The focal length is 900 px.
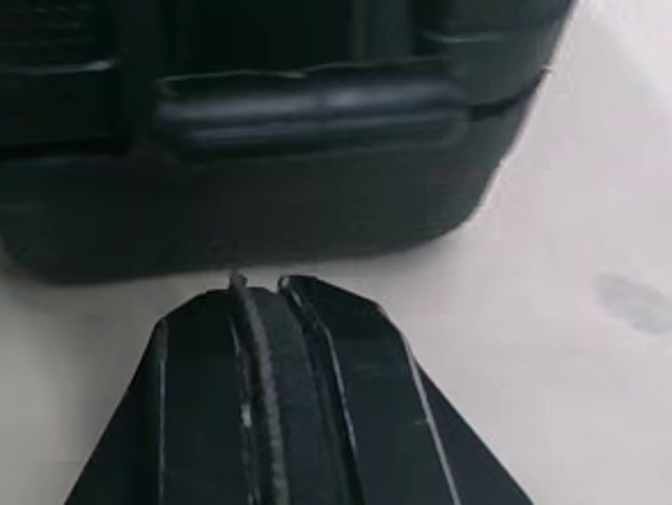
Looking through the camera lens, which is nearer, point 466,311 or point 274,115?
point 274,115

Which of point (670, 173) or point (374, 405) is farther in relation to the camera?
point (670, 173)

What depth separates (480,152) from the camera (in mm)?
104

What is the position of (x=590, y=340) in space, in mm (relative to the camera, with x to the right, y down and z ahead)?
(31, 11, 119)

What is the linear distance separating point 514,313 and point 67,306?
0.057 metres

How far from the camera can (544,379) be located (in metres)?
0.114

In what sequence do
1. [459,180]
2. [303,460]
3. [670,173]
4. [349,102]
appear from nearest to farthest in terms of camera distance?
[303,460] → [349,102] → [459,180] → [670,173]

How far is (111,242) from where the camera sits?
3.92 inches

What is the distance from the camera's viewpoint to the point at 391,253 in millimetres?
120

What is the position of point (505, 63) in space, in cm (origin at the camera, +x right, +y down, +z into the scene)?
(1.6, -1.8, 9.2)

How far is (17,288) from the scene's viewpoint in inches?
4.37

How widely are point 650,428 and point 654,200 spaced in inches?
1.43

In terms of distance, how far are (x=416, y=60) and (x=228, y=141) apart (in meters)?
0.020

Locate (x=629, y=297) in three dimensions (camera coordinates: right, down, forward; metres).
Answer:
(0.038, 0.006, 0.124)

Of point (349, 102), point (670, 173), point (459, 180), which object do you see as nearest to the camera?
point (349, 102)

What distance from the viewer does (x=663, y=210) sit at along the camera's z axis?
134 mm

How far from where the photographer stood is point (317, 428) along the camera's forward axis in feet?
0.217

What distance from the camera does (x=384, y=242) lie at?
116mm

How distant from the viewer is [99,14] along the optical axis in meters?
0.075

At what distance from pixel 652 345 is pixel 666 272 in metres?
0.012

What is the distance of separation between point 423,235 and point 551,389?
0.95 inches

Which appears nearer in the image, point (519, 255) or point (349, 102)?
point (349, 102)

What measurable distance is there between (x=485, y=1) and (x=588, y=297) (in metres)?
0.051
